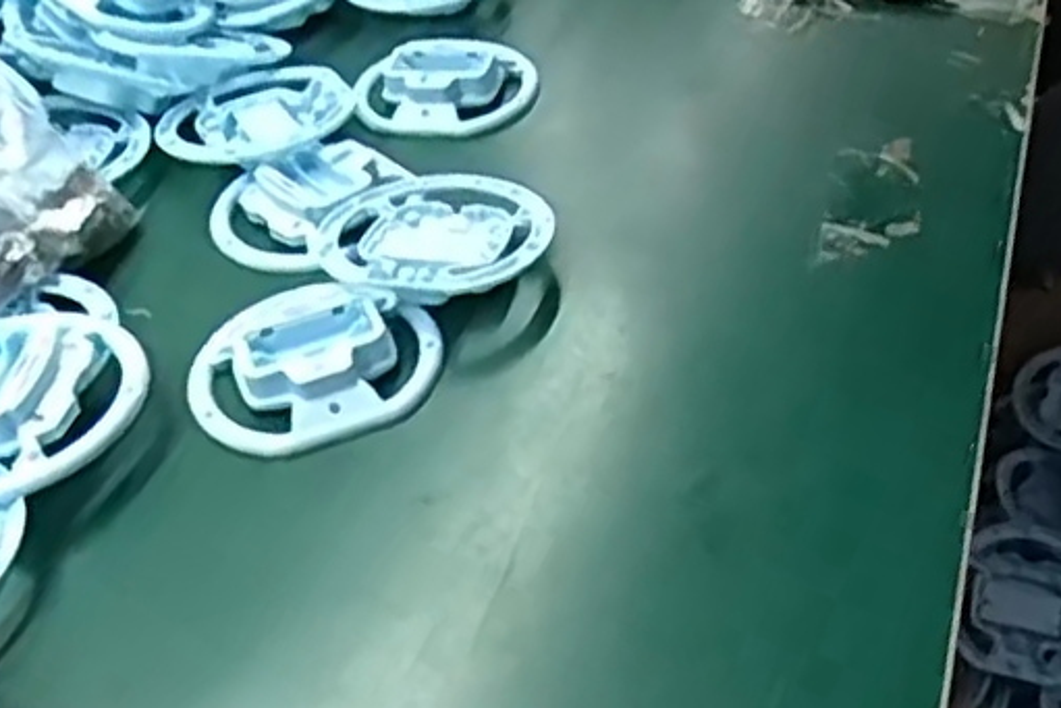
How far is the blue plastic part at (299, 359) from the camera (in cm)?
49.1
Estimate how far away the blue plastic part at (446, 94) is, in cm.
66.3
